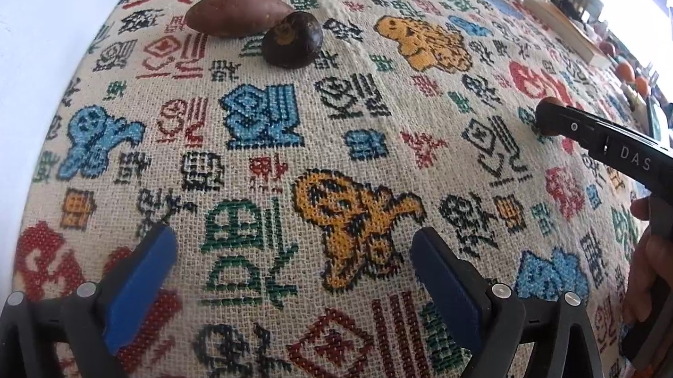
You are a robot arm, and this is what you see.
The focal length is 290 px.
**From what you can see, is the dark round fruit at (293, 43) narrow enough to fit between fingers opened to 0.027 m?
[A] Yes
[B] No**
B

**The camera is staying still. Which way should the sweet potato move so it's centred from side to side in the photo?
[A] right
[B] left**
A

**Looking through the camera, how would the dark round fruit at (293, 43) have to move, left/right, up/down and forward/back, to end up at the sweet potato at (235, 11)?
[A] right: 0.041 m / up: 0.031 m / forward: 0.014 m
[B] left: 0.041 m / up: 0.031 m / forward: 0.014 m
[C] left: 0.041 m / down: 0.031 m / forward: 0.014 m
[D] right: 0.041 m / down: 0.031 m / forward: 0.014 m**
B

